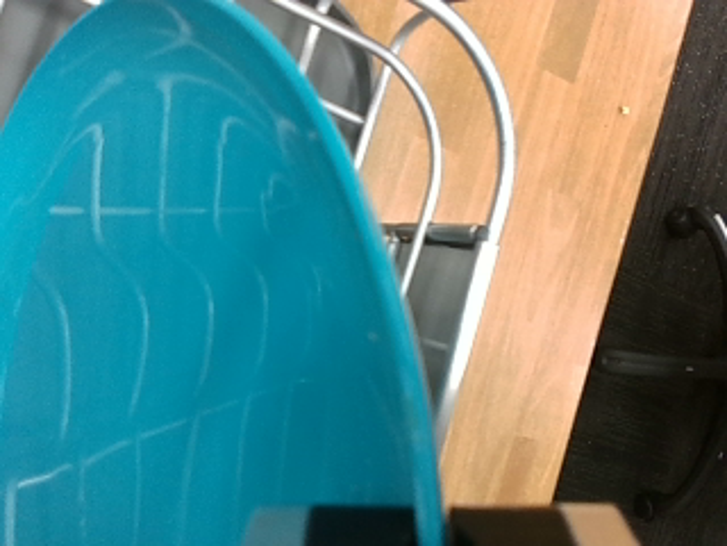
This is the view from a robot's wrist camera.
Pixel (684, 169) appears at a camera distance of 1392 millimeters.
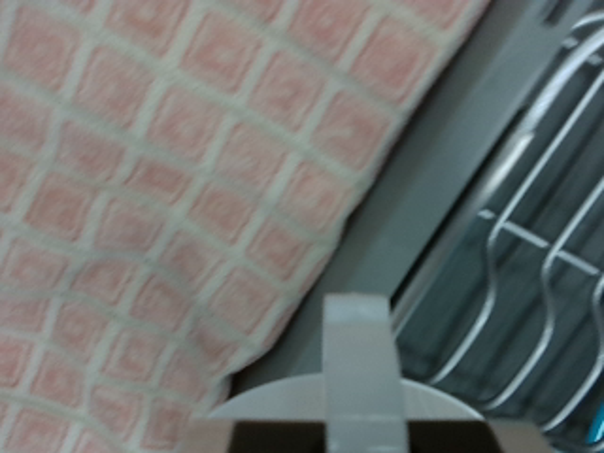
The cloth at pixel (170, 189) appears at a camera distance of 182 millimeters.
